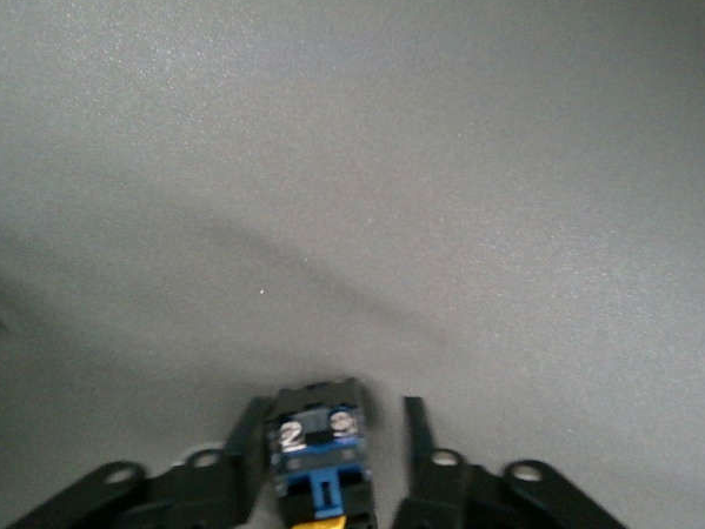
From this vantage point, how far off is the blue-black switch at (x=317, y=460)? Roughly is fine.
6 inches

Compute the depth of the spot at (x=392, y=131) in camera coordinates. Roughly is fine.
7 inches

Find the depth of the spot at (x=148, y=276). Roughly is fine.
7 inches

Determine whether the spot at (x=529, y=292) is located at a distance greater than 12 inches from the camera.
No

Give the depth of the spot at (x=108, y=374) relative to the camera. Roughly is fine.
7 inches

